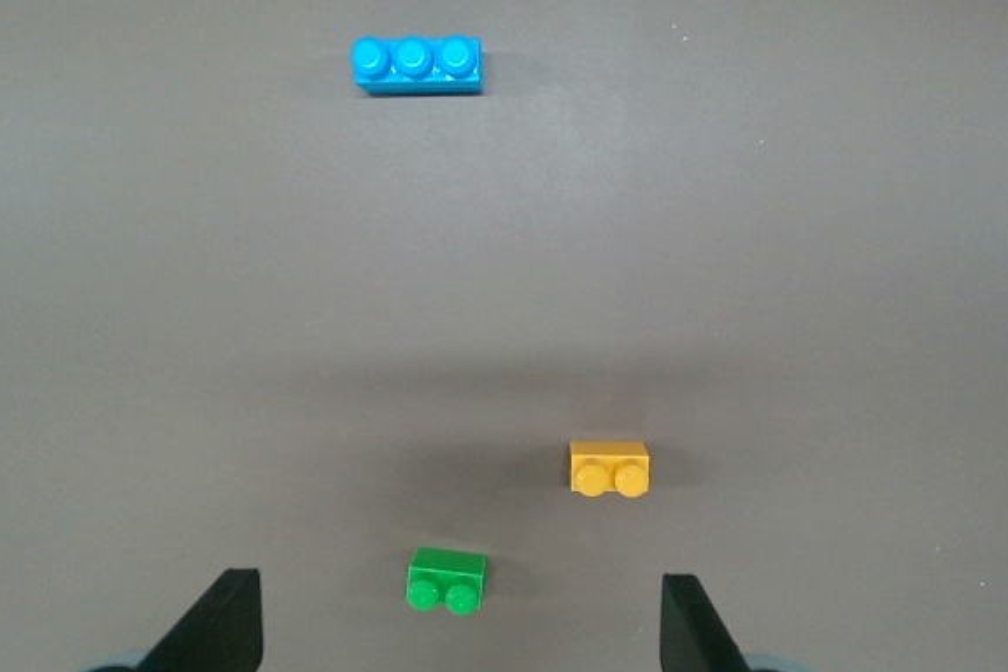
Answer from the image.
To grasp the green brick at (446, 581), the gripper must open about 0.064 m.
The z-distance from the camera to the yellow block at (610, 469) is 0.546 m.
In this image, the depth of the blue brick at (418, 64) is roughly 0.492 m.
